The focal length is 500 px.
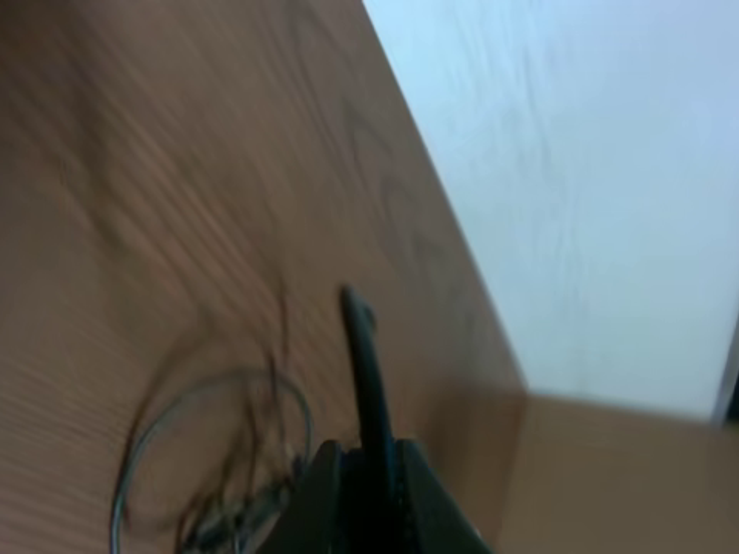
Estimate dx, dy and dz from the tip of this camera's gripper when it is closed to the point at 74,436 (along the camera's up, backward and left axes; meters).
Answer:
(-0.055, -0.179, 0.162)

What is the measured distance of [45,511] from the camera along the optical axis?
0.862 ft

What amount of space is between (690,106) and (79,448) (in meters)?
0.58

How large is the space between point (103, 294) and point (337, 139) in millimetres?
265

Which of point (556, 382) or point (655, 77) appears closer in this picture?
point (655, 77)

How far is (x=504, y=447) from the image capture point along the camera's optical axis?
1.02 metres

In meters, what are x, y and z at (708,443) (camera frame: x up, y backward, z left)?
(-0.324, -0.971, -0.657)

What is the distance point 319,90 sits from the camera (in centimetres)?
44.4

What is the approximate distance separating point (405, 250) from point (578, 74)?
0.845ft

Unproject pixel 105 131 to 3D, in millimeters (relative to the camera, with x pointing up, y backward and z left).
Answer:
(83, -279, 150)

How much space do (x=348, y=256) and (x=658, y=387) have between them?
779 millimetres

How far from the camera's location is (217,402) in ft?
1.20

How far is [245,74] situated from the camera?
1.204 ft

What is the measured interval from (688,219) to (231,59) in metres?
0.55

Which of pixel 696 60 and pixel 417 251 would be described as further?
pixel 417 251

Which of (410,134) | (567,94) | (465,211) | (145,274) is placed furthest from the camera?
(465,211)

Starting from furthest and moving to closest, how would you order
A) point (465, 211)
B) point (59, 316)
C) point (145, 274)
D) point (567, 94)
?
point (465, 211)
point (567, 94)
point (145, 274)
point (59, 316)

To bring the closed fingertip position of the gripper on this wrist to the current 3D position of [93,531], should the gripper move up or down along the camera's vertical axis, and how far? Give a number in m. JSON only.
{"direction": "down", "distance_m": 0.115}

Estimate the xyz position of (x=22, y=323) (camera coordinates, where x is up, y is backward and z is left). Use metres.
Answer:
(-0.024, -0.247, 0.176)

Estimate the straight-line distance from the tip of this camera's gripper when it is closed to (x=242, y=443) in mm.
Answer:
324

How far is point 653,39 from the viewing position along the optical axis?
439 mm

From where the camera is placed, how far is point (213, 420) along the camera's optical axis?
0.36 meters

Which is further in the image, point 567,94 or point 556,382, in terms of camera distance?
point 556,382

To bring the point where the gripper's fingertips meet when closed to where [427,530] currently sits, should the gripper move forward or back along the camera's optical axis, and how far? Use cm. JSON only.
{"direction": "back", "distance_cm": 3.5}

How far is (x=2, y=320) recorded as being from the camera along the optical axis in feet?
0.79

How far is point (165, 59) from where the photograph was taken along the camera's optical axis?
30.9cm

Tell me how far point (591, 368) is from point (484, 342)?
267mm
